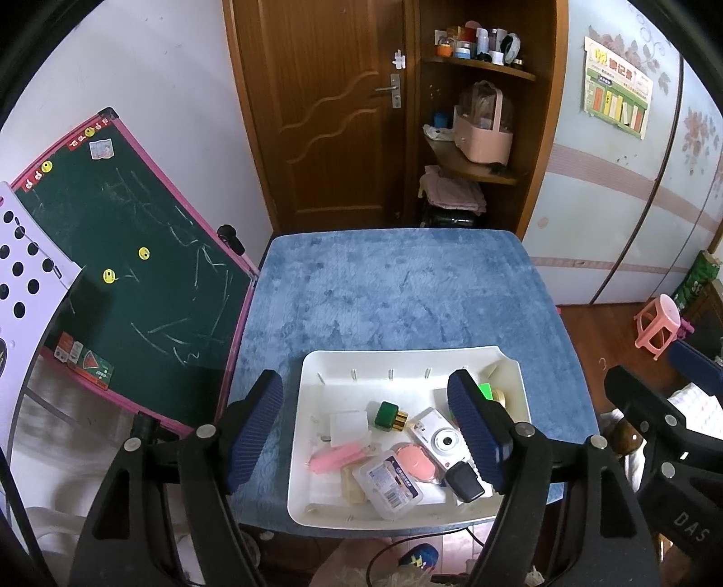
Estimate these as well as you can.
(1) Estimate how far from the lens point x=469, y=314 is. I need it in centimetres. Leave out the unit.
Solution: 51
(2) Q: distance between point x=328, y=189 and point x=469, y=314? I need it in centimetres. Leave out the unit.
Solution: 126
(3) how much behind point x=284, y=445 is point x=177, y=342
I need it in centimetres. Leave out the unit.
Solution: 12
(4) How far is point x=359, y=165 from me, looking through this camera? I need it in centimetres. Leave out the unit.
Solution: 138
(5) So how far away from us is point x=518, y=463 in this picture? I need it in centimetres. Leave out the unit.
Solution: 6
